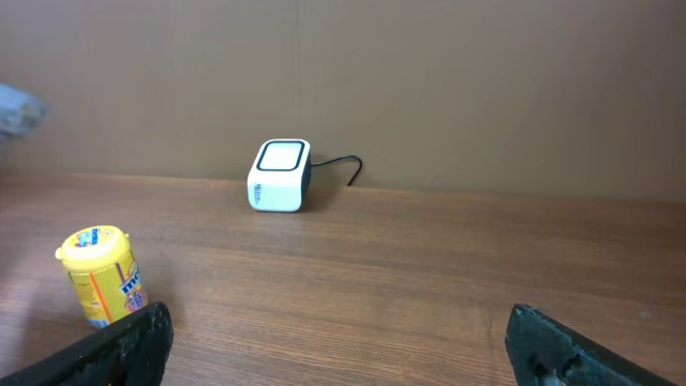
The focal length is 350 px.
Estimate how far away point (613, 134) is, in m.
0.548
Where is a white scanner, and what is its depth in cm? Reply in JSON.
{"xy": [280, 175], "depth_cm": 55.3}
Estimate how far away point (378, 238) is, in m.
0.489
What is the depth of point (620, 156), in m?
0.559
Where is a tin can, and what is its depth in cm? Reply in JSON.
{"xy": [93, 253], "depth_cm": 31.5}
